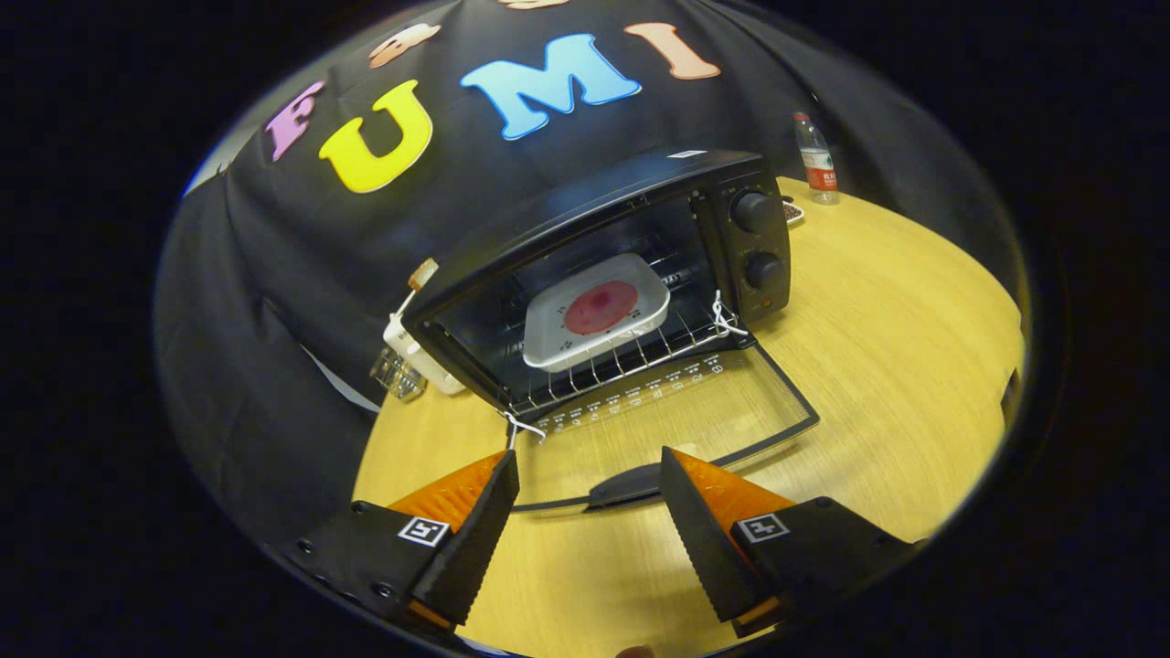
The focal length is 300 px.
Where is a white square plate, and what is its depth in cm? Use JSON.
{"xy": [548, 334], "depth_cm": 28.9}
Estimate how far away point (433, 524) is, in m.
0.06
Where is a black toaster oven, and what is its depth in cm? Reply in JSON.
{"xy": [640, 196], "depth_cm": 17.3}
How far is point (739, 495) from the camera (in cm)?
8.5
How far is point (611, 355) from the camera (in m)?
0.26
